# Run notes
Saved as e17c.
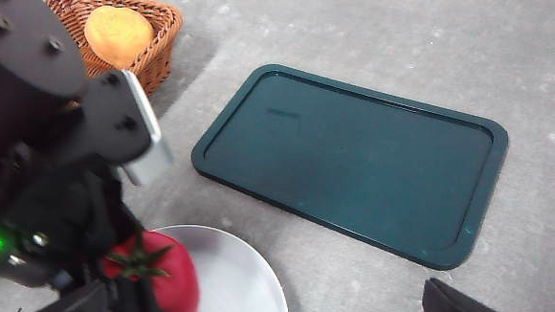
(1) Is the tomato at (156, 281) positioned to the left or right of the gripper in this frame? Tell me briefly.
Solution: My answer: left.
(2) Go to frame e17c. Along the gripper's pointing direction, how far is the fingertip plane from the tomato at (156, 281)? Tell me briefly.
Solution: About 0.118 m.
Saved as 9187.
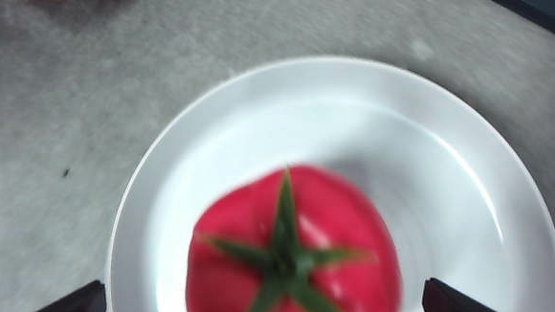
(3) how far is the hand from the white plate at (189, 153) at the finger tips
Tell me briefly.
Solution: About 0.102 m from the white plate at (189, 153).
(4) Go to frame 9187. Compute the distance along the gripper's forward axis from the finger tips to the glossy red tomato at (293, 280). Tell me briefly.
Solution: 0.011 m along the approach axis.
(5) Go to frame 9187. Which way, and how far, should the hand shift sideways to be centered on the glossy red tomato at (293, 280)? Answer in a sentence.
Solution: It comes to 0.008 m to the right.
